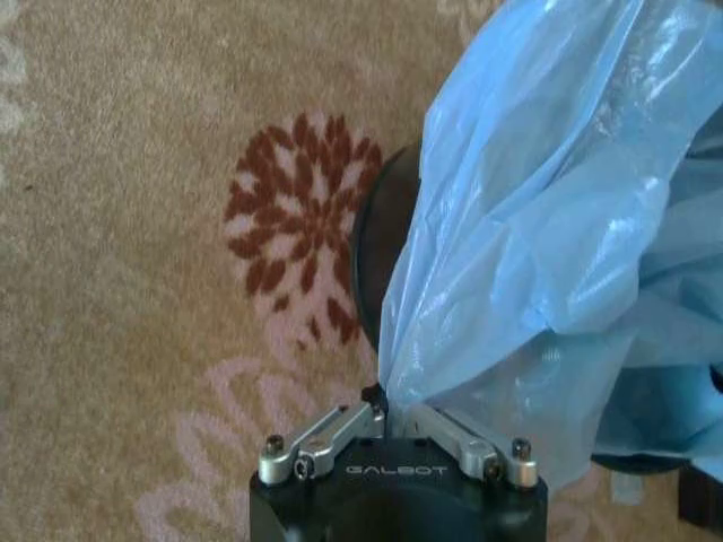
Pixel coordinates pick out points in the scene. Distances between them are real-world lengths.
Operator: How much is the distance from pixel 686,501 to pixel 395,123?
Robot: ~55.4 cm
Operator: What's the camera's distance to pixel 89,296?
Robot: ~34.9 cm
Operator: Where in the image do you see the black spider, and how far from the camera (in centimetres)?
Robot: Not in frame
Operator: Give a pixel on the trash bin, and its distance along the optical axis in centimetres.
Robot: 380,243, 39.7 cm
